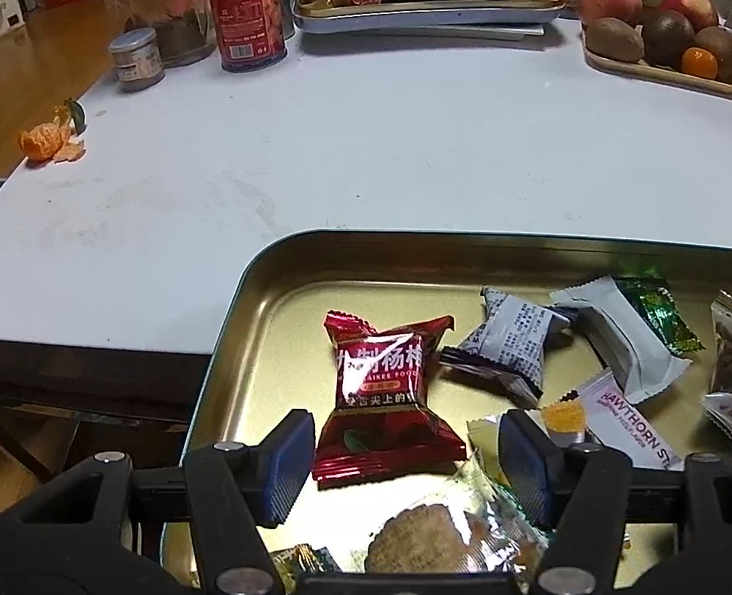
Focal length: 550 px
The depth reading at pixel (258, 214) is thirty-seven centimetres.
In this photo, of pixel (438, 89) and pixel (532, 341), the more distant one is pixel (438, 89).
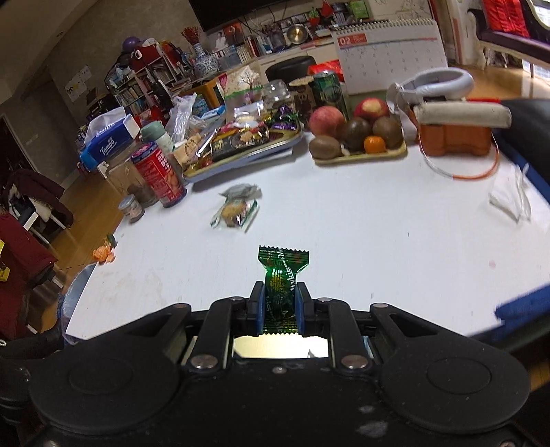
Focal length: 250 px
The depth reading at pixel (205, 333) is seven centimetres.
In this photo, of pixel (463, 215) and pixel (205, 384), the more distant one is pixel (463, 215).
